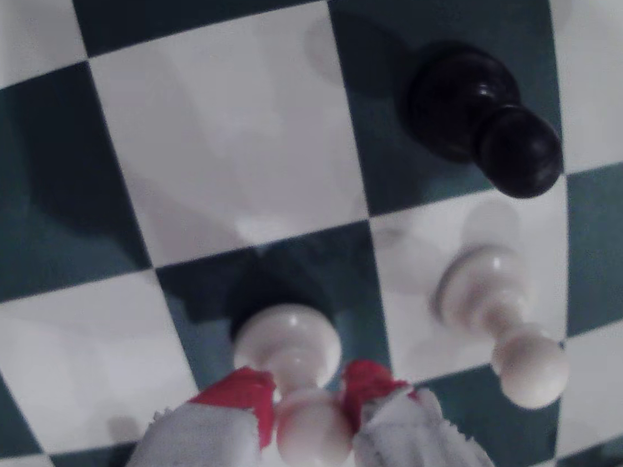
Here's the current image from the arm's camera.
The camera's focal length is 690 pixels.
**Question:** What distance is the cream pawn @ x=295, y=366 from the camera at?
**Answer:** 111 mm.

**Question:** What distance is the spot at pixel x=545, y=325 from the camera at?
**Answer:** 130 mm.

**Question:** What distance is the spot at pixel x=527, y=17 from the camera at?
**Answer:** 102 mm.

